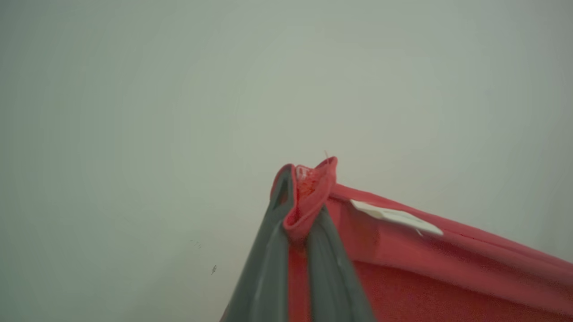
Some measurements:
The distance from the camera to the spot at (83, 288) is 19.8cm.
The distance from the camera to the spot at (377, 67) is 35.3cm.
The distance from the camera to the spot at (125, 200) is 21.4cm.
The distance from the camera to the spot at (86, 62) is 20.1cm.
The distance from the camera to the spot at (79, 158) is 20.1cm.
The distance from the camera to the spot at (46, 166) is 19.2cm.
